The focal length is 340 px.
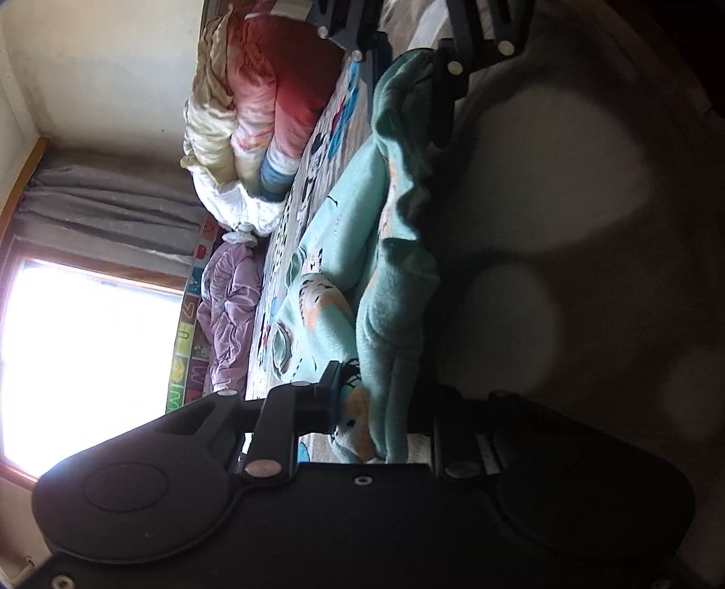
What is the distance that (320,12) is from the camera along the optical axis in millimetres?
131

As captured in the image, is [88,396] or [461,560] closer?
[461,560]

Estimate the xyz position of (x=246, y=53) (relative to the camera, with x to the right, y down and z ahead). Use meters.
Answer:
(-0.297, -0.601, 0.661)

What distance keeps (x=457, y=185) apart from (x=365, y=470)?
5.45 inches

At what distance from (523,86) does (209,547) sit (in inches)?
7.05

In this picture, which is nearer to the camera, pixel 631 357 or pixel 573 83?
pixel 631 357

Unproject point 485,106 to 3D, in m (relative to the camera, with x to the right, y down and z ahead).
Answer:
(0.061, -0.091, 0.141)

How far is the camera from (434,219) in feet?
0.562

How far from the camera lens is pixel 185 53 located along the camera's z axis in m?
1.058

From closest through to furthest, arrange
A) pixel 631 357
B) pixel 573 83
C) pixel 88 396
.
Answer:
pixel 631 357 → pixel 573 83 → pixel 88 396

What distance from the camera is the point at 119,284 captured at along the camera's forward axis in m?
1.607

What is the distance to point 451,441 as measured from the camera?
0.226ft

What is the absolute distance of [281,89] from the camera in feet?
2.186

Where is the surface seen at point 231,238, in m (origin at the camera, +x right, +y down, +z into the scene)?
(-0.633, -0.251, 1.524)

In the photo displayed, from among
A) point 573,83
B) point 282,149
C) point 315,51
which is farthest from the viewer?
point 282,149

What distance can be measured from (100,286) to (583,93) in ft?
7.262

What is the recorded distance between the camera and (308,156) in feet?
2.361

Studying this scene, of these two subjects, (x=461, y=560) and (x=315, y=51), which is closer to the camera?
(x=461, y=560)

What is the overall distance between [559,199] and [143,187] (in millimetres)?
2177

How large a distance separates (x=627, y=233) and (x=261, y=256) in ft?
4.986

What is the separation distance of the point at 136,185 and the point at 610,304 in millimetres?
2222

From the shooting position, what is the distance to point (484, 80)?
14.3 centimetres

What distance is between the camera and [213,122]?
2.444 feet
